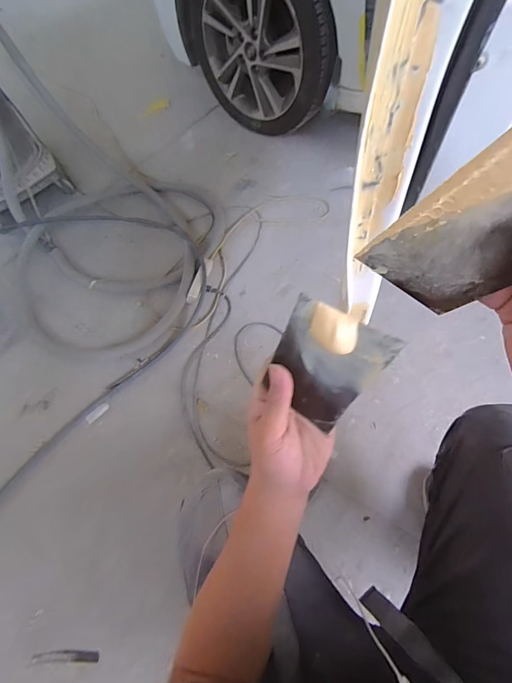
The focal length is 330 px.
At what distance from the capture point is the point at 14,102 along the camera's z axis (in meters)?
1.211

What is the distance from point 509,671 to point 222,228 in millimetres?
1172

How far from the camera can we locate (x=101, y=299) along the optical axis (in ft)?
3.413

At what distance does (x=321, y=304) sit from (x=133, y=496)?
0.783 metres

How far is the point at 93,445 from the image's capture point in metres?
0.853

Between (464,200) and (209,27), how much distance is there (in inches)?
63.02

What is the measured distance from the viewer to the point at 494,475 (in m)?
0.386

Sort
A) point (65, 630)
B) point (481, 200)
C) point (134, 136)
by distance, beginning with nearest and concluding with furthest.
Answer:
point (481, 200) < point (65, 630) < point (134, 136)

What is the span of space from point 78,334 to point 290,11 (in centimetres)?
122.2

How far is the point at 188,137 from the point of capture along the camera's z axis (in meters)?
1.511

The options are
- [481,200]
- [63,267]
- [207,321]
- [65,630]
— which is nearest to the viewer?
[481,200]

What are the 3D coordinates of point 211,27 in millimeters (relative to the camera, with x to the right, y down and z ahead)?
(-167, -1187, 1260)

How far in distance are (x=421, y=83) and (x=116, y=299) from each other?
971 mm

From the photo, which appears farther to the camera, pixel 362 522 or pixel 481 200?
pixel 362 522

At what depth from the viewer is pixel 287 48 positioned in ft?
3.782

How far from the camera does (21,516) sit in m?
0.775

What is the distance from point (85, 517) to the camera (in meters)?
0.787

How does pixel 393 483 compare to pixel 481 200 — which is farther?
pixel 393 483

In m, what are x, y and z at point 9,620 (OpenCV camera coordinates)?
(-0.516, 0.582, 0.697)

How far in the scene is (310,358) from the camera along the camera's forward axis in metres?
0.258

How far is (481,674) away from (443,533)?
131 mm

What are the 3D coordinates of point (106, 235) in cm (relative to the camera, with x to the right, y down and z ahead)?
(-52.8, -37.2, 117.5)
